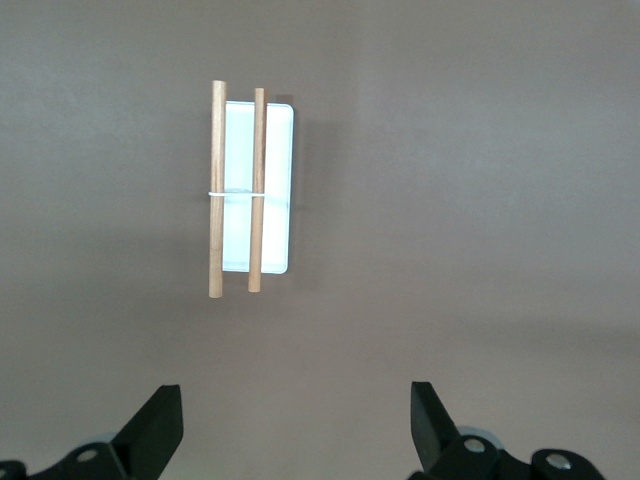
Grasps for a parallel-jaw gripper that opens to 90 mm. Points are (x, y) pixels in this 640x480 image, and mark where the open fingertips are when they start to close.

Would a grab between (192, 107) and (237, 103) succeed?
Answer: No

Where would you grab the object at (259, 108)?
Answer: [[241, 214], [248, 172]]

